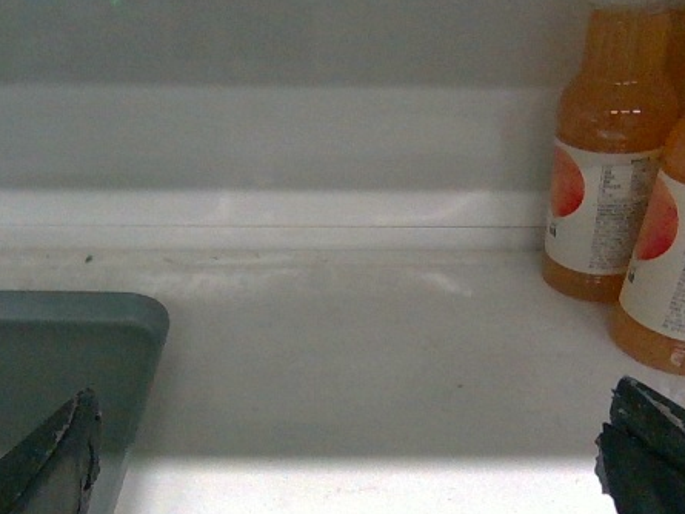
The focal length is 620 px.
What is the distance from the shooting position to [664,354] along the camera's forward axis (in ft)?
1.151

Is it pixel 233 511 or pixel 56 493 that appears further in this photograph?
pixel 233 511

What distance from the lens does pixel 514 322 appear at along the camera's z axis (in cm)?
39.2

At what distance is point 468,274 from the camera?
43.9 centimetres

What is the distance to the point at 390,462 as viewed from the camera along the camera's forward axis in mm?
287

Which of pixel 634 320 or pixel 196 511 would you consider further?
pixel 634 320

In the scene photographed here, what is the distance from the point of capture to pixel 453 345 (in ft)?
1.211

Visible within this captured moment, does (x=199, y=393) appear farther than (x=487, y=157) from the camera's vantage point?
No

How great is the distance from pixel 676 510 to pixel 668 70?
13.03 inches

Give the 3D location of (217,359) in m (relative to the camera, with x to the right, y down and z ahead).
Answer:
(-0.071, 0.058, 0.344)

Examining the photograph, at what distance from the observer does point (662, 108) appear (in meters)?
0.350

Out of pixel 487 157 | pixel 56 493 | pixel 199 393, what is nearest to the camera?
pixel 56 493

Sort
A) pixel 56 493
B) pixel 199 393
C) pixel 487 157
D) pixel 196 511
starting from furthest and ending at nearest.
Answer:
pixel 487 157 → pixel 199 393 → pixel 196 511 → pixel 56 493

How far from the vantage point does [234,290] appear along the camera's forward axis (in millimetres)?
406

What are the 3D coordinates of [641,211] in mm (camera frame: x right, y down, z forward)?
(173, -26, 371)

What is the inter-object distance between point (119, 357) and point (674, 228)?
0.300 meters

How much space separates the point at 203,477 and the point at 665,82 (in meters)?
0.318

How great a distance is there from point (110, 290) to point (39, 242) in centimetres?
8.5

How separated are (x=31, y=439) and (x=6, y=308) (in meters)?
0.317

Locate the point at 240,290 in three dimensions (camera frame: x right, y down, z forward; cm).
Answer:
(-6.8, 2.2, 40.6)

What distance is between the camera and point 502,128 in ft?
1.407

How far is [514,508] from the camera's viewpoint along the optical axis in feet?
0.875

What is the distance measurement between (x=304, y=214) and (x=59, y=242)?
182mm
